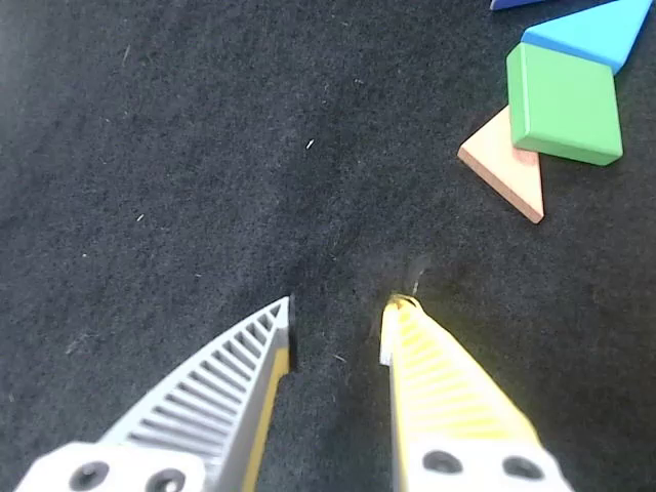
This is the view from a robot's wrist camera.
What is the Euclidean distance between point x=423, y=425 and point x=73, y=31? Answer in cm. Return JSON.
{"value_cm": 19.8}
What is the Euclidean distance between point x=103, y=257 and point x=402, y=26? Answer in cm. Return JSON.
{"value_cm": 13.7}
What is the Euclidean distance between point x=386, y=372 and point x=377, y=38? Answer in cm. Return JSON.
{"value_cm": 11.9}
